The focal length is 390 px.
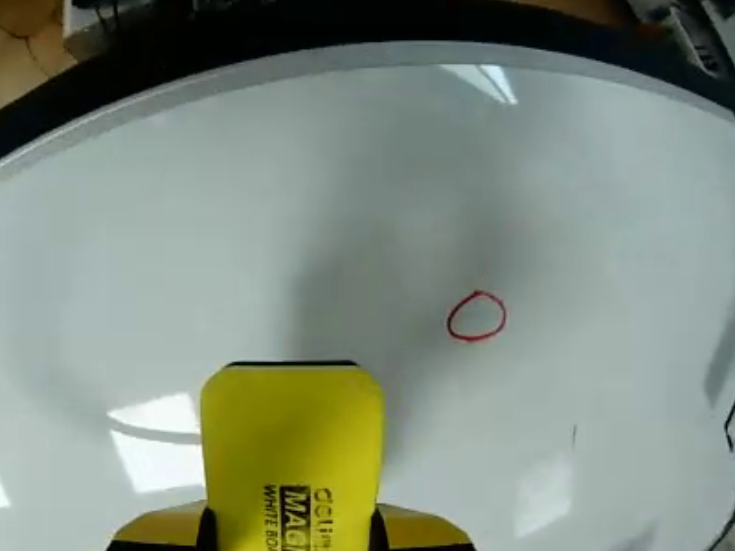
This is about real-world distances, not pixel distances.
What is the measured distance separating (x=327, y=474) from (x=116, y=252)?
147mm

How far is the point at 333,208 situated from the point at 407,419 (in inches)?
4.37

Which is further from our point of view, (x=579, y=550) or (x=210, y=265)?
(x=579, y=550)

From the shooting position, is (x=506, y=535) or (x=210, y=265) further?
(x=506, y=535)

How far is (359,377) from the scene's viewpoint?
3.86 inches

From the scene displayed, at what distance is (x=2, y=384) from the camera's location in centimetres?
14.1

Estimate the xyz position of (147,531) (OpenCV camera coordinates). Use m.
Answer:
(-0.050, 0.060, 0.066)

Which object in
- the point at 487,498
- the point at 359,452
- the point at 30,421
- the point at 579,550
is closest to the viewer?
the point at 359,452

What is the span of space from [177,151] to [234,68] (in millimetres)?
54

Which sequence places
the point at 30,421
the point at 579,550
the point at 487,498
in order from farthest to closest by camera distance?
the point at 579,550 > the point at 487,498 > the point at 30,421

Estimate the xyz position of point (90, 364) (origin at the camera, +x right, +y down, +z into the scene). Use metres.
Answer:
(-0.138, 0.041, 0.155)

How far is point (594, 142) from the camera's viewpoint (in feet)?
0.72

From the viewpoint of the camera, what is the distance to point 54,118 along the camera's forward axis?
0.15 metres

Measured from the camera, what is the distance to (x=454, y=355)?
0.19 meters

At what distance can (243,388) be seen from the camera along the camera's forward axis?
90mm

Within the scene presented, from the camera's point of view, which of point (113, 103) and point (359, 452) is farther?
point (113, 103)

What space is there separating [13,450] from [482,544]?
306 mm

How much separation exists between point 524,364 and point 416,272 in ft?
0.27

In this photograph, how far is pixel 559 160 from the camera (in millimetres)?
211

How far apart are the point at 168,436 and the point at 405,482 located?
0.13 m

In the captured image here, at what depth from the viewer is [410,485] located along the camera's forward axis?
0.19 metres

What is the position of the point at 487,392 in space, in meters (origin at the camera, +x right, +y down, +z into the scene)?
(0.068, 0.060, 0.198)

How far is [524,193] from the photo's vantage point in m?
0.20
